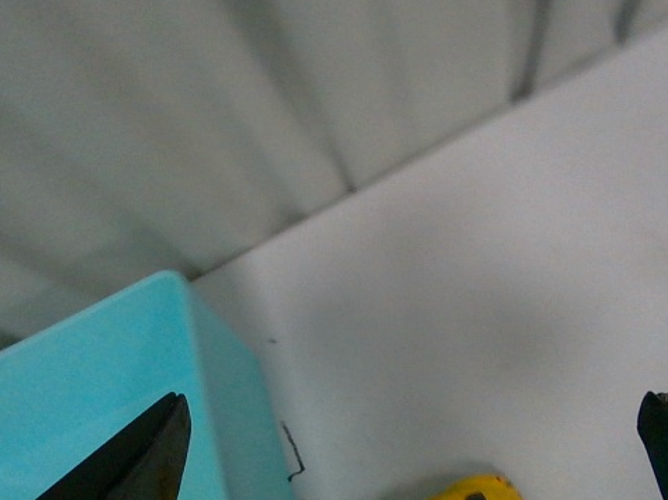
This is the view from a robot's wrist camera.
The surface at (487, 138) is how far from the camera? Write numbers in words.
Answer: forty-one centimetres
Depth order question: does the surface at (553, 313) come after the surface at (348, 170) going away from the camera?
Answer: no
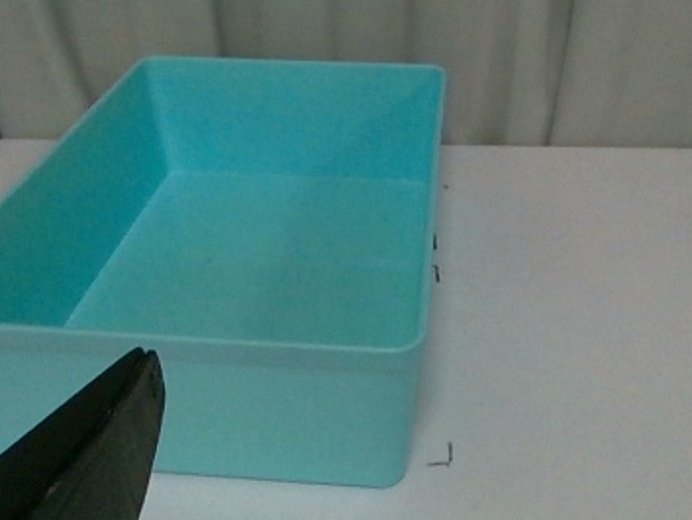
The surface at (140, 287) is how far from the camera? Write numbers in words.
Answer: fifty-three centimetres
Depth order question: does the surface at (493, 411) come after the teal bin at pixel (359, 416) going away from the camera?
Answer: yes
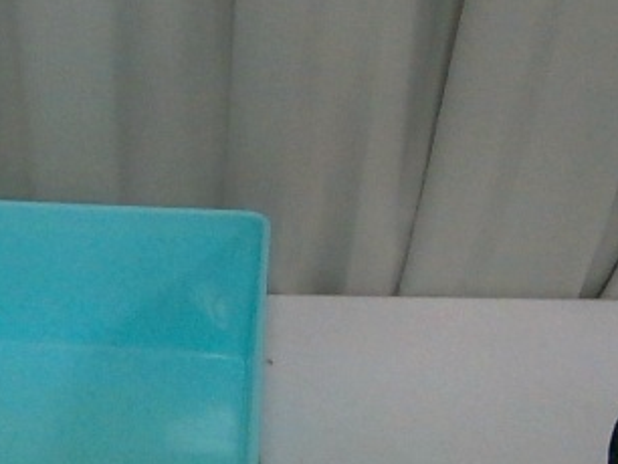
The turquoise bin at pixel (65, 420) is how far from the camera? Write numbers in words.
Answer: forty-five centimetres
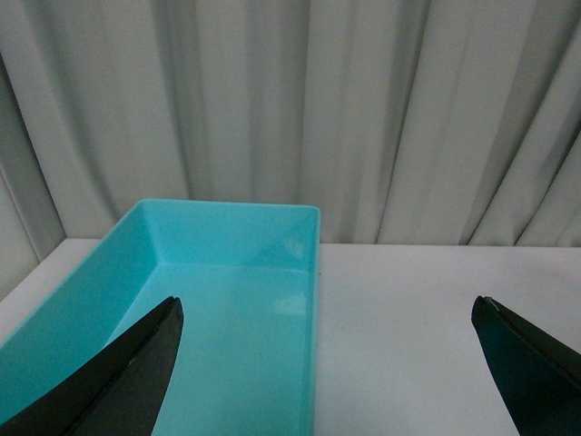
The surface at (517, 371) is how far from the camera? Write numbers in words.
Answer: eight centimetres
